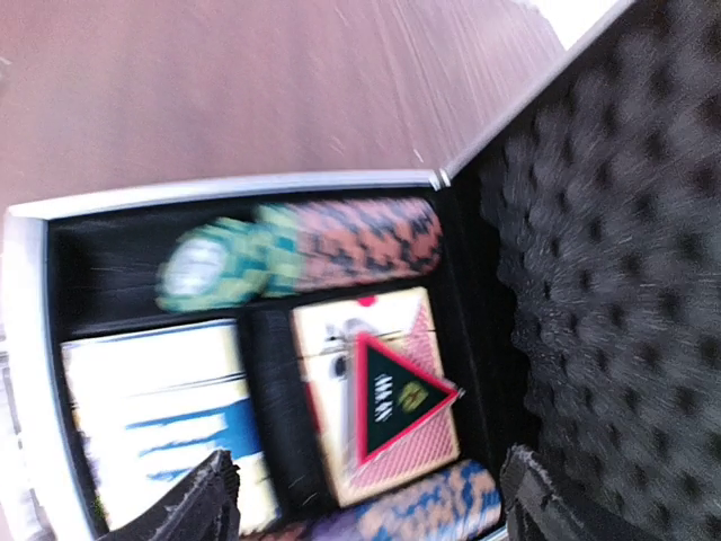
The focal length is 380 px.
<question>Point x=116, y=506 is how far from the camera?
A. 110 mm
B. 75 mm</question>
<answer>A</answer>
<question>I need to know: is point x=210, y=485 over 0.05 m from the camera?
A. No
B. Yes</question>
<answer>B</answer>
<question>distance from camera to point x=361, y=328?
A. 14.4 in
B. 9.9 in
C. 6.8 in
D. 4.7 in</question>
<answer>C</answer>
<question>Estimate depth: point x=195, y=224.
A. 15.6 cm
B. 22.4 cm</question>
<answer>A</answer>
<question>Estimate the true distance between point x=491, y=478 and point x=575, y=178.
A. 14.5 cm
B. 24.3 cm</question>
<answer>A</answer>
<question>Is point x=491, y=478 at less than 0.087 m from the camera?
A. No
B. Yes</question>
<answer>A</answer>
